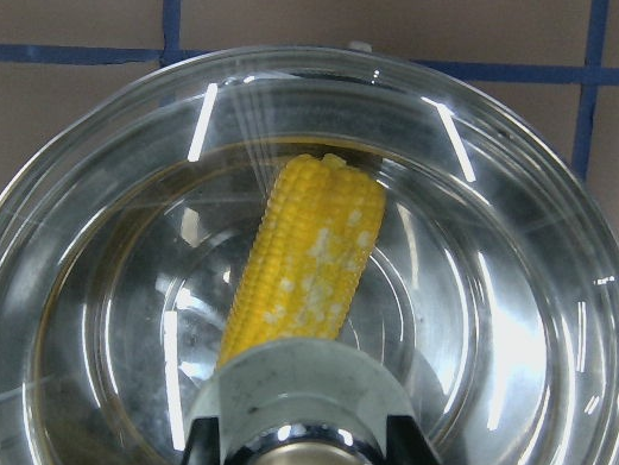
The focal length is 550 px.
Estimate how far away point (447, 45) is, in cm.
31.0
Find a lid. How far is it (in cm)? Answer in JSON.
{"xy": [46, 325], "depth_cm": 21.6}
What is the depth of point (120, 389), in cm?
28.3
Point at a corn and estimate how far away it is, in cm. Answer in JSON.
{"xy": [321, 222], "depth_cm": 23.3}
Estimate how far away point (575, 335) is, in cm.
20.4
